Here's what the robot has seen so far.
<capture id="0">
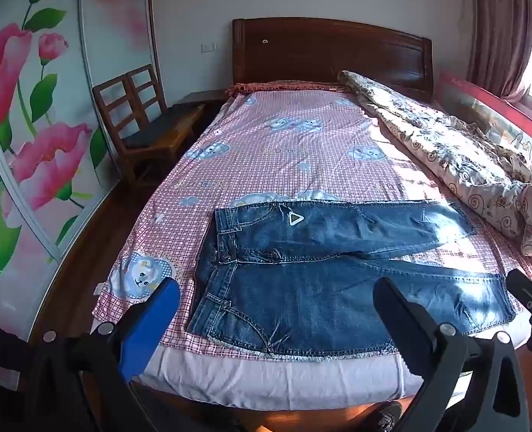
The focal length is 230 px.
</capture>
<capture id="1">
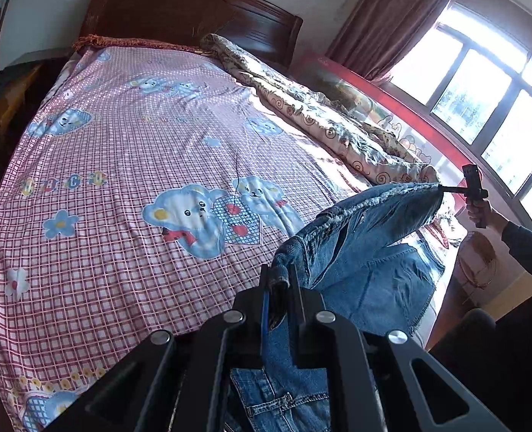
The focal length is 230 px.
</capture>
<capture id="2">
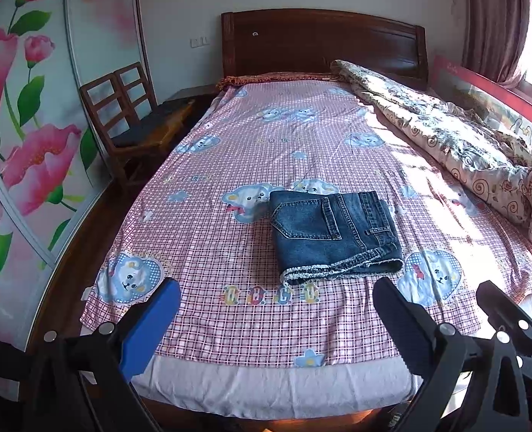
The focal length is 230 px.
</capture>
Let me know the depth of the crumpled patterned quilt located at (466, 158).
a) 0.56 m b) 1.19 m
a
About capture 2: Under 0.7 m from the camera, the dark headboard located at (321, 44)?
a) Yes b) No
b
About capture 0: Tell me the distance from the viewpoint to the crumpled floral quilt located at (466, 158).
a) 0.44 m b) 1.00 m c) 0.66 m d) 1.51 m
c
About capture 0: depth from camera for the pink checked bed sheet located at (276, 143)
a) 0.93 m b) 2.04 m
a
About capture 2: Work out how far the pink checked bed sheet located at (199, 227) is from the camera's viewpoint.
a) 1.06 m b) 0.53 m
b
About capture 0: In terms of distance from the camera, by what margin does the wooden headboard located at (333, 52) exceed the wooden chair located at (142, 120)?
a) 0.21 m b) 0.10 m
a
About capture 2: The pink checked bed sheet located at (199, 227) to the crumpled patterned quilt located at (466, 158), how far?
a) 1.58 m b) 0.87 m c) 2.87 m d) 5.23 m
b
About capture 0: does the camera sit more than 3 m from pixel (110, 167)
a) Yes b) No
b
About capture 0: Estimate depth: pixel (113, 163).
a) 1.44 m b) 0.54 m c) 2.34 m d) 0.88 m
a
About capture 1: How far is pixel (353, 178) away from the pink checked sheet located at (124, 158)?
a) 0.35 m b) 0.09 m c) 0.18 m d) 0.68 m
d
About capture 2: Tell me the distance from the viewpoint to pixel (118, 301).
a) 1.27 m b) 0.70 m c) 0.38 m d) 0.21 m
c
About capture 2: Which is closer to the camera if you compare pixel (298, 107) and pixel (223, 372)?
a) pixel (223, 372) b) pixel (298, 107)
a
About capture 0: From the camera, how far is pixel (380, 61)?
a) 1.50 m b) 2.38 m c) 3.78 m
a
